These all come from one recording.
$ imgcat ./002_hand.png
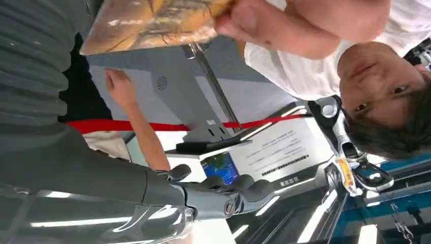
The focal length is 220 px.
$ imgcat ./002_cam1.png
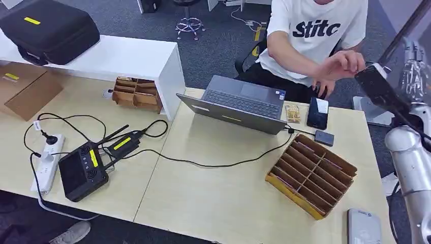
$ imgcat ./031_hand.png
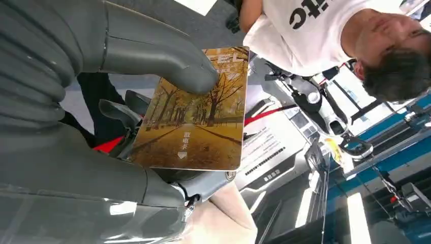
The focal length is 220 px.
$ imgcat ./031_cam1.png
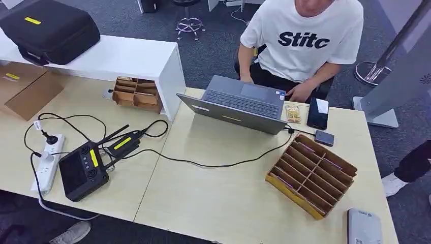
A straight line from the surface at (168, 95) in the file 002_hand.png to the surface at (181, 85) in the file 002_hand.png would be 0.10 m long.
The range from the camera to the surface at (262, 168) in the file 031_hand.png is 7.54 m.
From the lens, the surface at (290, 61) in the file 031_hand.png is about 0.82 m away.
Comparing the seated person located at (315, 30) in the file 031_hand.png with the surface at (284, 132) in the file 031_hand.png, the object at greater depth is the surface at (284, 132) in the file 031_hand.png.
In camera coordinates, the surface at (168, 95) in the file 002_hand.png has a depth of 1.28 m.
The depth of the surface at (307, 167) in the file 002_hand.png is 6.84 m.
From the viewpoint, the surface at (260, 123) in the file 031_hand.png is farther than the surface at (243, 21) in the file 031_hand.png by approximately 6.61 m.
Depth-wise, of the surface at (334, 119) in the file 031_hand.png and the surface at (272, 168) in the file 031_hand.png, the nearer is the surface at (334, 119) in the file 031_hand.png.
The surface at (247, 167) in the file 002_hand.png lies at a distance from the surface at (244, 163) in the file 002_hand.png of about 0.15 m.
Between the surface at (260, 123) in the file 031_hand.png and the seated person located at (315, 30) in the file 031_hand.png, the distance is 6.90 m.
